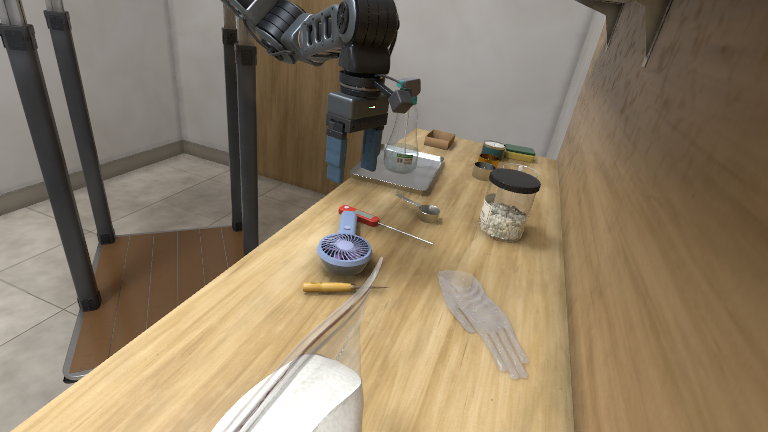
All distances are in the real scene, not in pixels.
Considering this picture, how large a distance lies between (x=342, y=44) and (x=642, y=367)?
0.542 metres

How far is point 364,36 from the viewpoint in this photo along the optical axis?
544 millimetres

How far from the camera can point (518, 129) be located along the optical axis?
204.4 cm

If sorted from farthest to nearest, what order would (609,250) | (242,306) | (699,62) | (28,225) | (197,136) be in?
(197,136) → (28,225) → (242,306) → (609,250) → (699,62)

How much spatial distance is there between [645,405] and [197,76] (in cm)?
290.6

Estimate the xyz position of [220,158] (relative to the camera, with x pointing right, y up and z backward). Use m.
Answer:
(-1.150, 0.404, -2.811)

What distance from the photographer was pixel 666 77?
1.620ft

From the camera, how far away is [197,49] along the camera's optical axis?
253.1cm

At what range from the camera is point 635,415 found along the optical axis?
324 mm

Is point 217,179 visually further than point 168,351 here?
Yes

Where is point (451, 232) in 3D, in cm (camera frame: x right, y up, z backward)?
(13.9, -3.4, -82.1)

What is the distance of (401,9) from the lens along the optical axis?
2012 millimetres

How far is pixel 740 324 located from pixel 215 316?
0.529 m

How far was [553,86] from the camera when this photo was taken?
6.268ft

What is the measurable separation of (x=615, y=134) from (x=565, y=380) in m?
0.410

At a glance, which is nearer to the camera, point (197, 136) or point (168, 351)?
point (168, 351)

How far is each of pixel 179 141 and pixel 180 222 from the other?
101.3 cm

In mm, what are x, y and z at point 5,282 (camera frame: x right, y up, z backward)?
(-1475, -259, -1558)

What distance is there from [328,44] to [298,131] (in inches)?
75.97

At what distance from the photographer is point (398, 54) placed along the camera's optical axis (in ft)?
6.908

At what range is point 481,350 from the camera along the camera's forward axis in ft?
1.771

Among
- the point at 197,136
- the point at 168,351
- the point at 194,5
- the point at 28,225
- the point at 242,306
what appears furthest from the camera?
the point at 197,136
